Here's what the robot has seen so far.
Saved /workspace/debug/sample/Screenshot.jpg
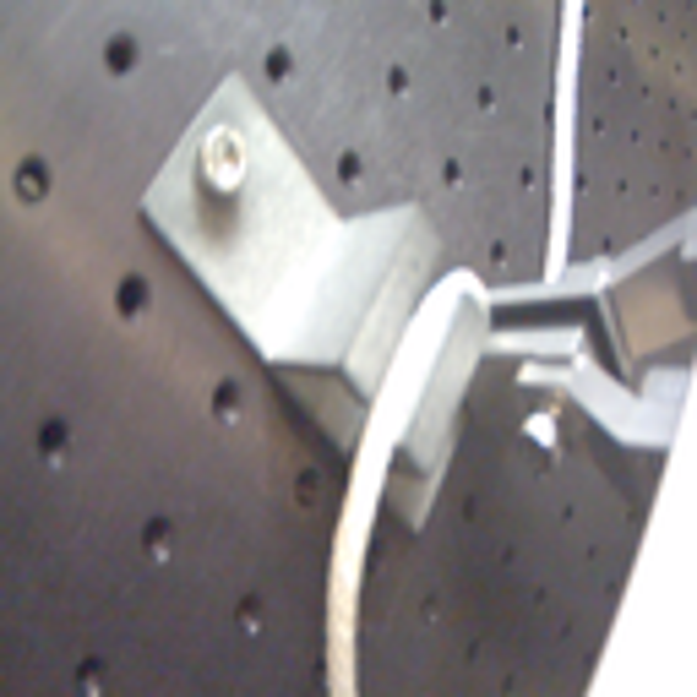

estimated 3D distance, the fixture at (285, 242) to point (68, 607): 6.7 centimetres
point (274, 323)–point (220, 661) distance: 5.3 centimetres
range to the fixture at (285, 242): 11.3 centimetres
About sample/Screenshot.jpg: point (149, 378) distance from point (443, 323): 5.5 centimetres
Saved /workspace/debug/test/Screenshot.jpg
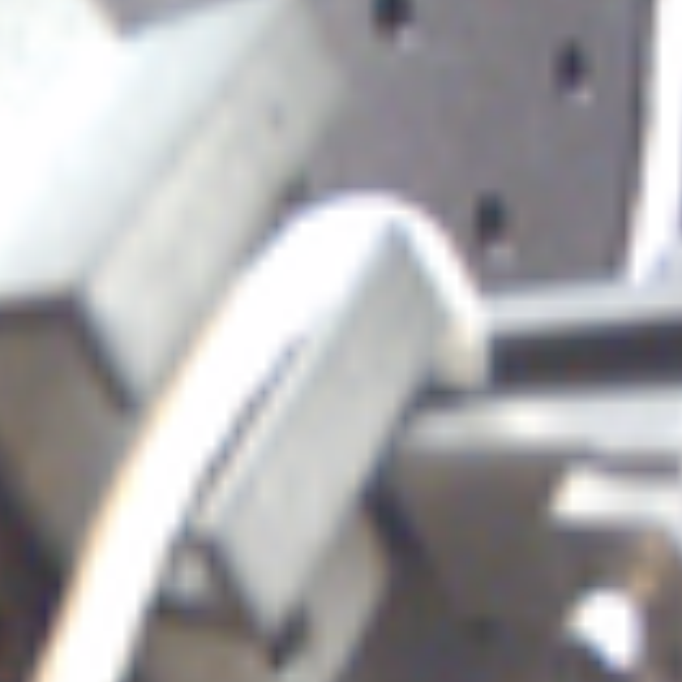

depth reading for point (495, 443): 12.0 centimetres
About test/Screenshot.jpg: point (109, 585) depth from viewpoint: 10.5 centimetres
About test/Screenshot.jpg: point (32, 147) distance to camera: 11.3 centimetres
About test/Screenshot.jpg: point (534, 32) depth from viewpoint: 17.1 centimetres
